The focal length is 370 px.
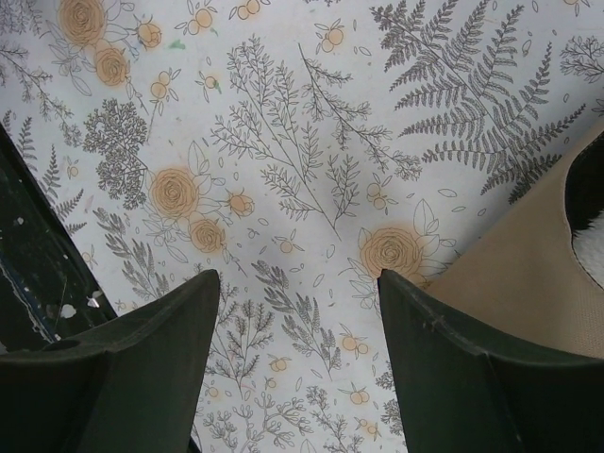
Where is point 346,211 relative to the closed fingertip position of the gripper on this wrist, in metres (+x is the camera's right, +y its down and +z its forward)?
(0.033, -0.033, 0.117)

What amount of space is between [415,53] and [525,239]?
0.442 feet

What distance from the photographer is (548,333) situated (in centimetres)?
15.4

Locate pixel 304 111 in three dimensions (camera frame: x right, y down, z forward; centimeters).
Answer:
(0.1, -8.3, 25.8)

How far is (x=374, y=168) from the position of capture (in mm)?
257

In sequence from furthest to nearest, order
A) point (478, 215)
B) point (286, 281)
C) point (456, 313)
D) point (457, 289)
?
point (286, 281)
point (478, 215)
point (457, 289)
point (456, 313)

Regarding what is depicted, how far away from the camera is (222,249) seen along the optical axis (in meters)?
0.291

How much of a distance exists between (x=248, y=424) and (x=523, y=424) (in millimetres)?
306

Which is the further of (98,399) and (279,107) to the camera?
(279,107)

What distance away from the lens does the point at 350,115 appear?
25.3 centimetres

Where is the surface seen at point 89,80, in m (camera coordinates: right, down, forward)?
(-0.165, -0.116, 0.284)

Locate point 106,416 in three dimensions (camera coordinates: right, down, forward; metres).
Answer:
(-0.035, 0.034, 0.066)

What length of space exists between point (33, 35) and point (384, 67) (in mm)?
271

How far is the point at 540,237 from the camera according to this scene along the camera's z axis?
180 millimetres

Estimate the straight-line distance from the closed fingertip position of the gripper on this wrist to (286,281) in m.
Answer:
0.139

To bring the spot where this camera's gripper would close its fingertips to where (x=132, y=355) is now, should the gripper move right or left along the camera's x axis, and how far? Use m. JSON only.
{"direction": "left", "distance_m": 0.033}

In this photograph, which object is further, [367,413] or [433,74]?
[367,413]

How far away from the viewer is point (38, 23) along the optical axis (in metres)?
0.283

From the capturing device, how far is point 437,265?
26.2 centimetres

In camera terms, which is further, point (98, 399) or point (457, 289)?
point (457, 289)

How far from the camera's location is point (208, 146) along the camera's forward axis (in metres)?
0.277

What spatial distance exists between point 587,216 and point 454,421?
16.6 centimetres

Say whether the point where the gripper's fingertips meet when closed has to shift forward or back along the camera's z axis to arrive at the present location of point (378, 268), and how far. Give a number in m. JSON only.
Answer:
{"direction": "forward", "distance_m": 0.121}

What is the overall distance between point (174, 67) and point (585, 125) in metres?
0.278

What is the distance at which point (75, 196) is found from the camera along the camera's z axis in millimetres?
307

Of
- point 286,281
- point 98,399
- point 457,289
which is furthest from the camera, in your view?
point 286,281

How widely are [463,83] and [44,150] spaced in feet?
1.068
